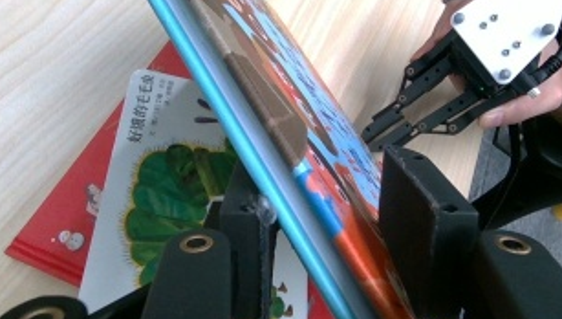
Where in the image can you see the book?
(273, 107)

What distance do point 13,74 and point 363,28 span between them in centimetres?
29.7

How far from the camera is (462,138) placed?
384 millimetres

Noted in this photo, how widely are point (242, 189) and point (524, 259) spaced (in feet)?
0.170

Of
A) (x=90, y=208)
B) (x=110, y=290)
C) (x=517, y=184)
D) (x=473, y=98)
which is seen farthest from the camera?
(x=517, y=184)

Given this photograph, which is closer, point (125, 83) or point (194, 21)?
point (194, 21)

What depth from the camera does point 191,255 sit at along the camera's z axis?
6.9 cm

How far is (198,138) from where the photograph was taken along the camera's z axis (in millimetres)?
268

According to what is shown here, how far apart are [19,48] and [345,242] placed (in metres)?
0.283

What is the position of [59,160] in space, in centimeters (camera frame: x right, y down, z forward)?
(-13.8, 0.0, 25.2)

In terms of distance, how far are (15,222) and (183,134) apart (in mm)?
108

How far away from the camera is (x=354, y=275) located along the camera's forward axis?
75mm

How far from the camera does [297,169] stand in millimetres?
80

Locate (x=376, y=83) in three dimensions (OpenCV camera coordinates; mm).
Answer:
(90, -72, 371)

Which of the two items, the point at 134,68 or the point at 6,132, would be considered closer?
the point at 6,132

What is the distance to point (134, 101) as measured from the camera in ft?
0.870

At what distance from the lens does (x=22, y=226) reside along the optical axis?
23.3 centimetres

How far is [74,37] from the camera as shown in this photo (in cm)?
28.5
